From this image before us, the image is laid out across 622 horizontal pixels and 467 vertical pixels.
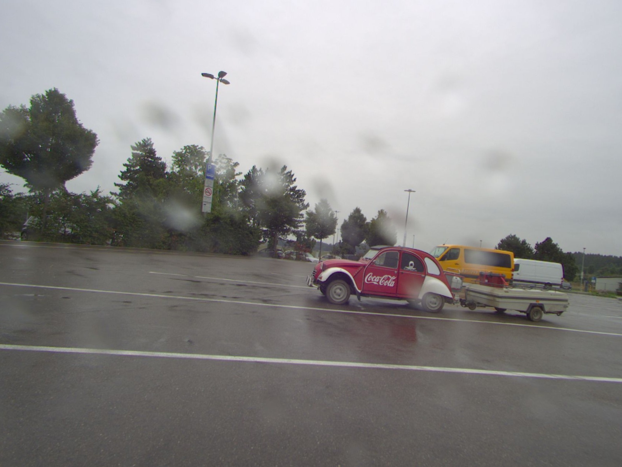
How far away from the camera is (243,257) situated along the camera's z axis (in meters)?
22.5

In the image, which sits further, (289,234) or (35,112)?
(289,234)

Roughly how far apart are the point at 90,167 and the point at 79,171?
0.45 metres

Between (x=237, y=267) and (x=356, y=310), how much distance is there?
806 centimetres

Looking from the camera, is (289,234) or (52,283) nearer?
(52,283)

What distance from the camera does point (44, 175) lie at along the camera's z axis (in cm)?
1667

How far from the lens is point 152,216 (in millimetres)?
20510

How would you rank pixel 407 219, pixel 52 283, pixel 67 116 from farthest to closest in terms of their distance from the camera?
1. pixel 407 219
2. pixel 67 116
3. pixel 52 283

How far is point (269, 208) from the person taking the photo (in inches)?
1098

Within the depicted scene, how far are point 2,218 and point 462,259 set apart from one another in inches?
830

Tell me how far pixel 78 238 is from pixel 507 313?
17.6 metres

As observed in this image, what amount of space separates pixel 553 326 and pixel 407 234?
131 feet

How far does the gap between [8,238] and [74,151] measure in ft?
13.5

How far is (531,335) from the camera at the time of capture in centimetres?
772

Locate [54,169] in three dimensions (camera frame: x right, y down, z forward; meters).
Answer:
(-10.53, -2.53, 16.59)

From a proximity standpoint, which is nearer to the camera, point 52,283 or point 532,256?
point 52,283

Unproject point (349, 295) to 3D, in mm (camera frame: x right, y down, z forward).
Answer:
(920, 1411, 8993)

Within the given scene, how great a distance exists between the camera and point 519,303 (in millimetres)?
9505

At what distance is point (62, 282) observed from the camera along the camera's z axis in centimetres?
795

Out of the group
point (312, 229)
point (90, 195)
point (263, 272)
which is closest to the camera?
point (263, 272)

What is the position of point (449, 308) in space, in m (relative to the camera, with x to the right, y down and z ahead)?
(3.83, 1.99, 10.29)

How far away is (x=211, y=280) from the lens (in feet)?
35.3

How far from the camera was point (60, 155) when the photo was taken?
16.5 metres
